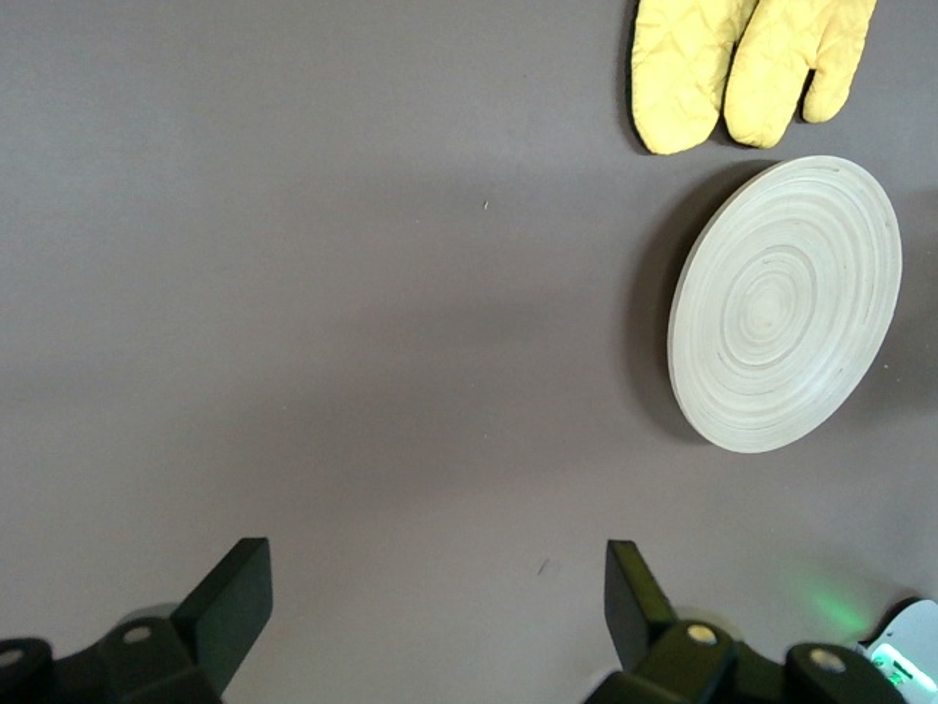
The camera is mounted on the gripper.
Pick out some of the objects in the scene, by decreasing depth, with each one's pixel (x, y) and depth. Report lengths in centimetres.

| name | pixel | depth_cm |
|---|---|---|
| white round trivet | [786, 298] | 58.7 |
| yellow oven mitt | [783, 40] | 48.0 |
| yellow oven mitt | [682, 50] | 46.4 |

